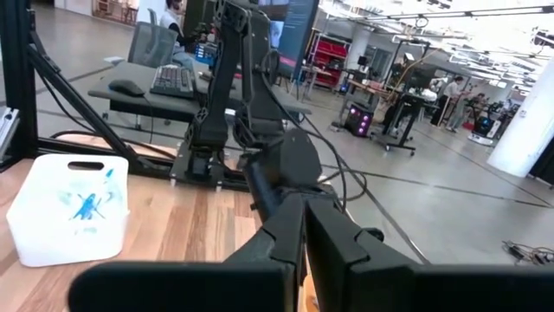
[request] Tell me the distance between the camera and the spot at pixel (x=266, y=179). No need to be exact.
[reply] 0.4 m
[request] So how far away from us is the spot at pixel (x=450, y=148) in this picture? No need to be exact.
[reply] 5.6 m
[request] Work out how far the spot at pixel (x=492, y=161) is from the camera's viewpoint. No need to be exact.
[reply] 5.0 m
